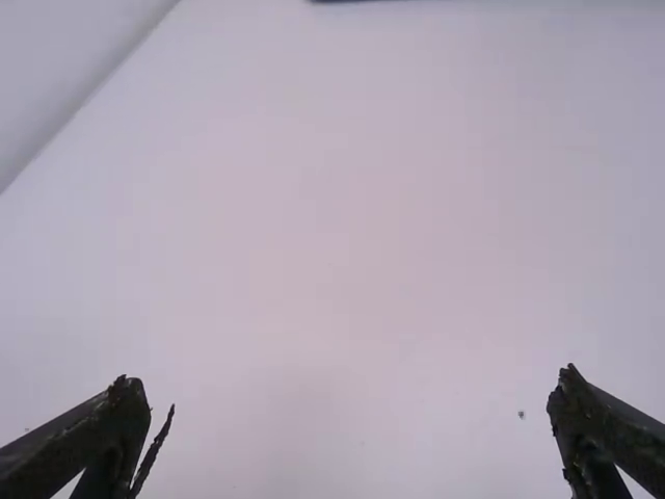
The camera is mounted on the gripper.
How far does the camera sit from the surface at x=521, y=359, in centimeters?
Around 17.8cm.
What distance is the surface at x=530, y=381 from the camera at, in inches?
It's about 6.8in away.
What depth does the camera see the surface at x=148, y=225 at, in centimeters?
It's roughly 27.3cm from the lens.
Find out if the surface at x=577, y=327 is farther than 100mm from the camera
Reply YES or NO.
YES
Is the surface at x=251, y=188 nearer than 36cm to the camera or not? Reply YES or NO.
YES
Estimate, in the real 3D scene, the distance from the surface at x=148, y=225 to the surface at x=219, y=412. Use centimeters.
approx 14.5cm
